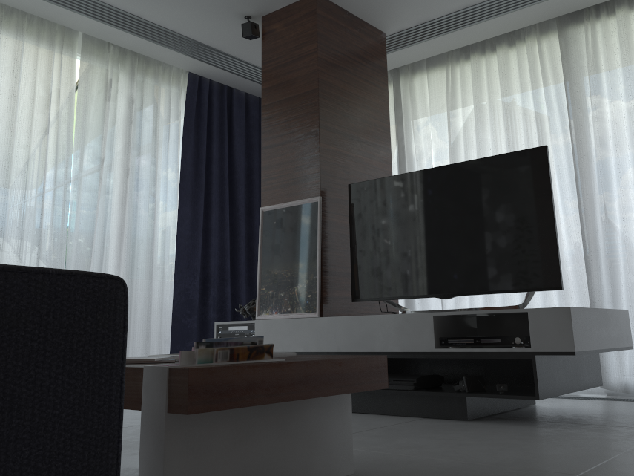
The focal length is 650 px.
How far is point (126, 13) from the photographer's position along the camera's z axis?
4321 mm

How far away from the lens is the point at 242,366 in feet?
5.43

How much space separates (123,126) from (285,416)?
357 centimetres

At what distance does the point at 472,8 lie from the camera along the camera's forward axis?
4343mm

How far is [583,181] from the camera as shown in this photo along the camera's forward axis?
4362mm

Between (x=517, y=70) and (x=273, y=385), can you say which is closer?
(x=273, y=385)

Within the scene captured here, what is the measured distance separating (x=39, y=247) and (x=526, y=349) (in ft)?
9.95

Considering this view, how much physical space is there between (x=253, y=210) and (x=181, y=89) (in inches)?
48.2

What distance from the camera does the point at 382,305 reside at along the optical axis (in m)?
4.27

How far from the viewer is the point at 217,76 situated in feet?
17.9

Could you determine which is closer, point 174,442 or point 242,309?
point 174,442

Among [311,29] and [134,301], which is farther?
[134,301]

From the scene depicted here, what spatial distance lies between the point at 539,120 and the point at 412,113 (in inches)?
42.6

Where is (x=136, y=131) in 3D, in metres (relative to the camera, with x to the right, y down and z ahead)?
(-1.39, -0.82, 4.97)

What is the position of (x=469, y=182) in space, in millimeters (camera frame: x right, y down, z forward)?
(804, -294, 3444)

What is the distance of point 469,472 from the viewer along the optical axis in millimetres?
2039

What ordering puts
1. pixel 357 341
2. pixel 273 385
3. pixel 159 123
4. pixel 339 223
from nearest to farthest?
1. pixel 273 385
2. pixel 357 341
3. pixel 339 223
4. pixel 159 123

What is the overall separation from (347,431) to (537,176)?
176 cm

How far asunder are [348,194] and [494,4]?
1645mm

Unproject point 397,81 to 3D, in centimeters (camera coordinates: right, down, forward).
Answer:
(68, -133, 546)

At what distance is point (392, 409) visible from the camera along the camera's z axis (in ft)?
11.3

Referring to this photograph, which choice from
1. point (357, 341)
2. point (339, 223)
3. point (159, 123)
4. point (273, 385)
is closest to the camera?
point (273, 385)

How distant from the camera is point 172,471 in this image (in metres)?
1.56
